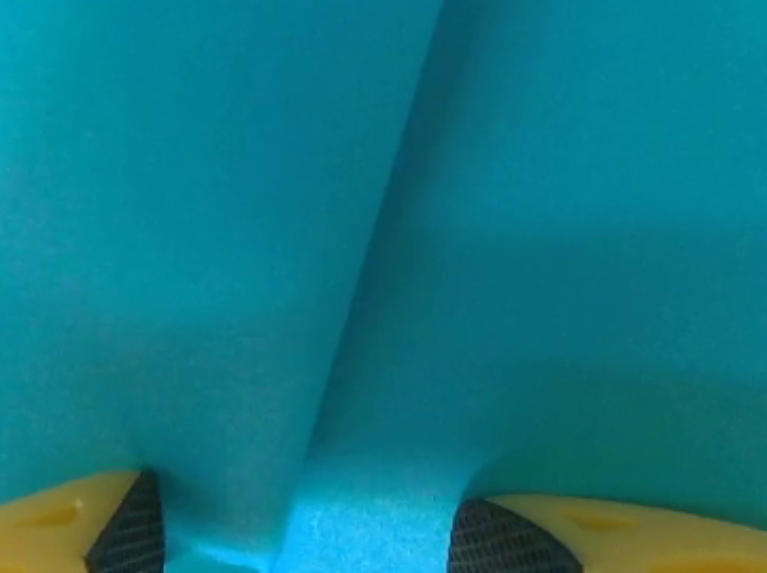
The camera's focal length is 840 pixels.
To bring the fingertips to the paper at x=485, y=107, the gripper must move 1.2 cm to the right, 4.8 cm up and 0.2 cm back.
